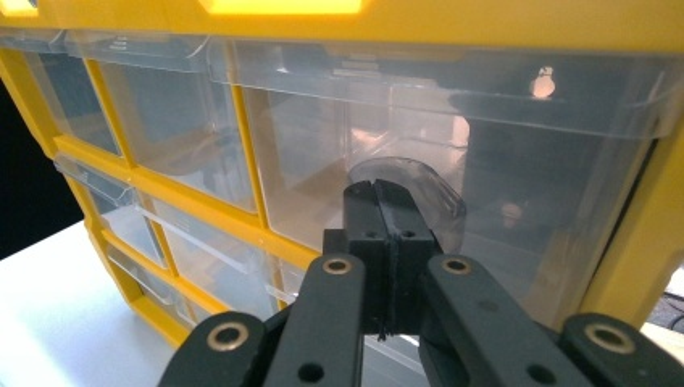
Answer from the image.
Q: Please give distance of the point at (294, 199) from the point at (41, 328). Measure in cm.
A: Roughly 42.3 centimeters
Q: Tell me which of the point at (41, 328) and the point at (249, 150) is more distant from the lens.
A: The point at (41, 328)
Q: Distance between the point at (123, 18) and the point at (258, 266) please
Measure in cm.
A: Roughly 12.3 centimeters
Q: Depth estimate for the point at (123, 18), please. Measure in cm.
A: Roughly 13.7 centimeters
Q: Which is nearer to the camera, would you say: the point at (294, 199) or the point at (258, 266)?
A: The point at (294, 199)
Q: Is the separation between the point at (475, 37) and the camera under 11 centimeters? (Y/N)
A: Y
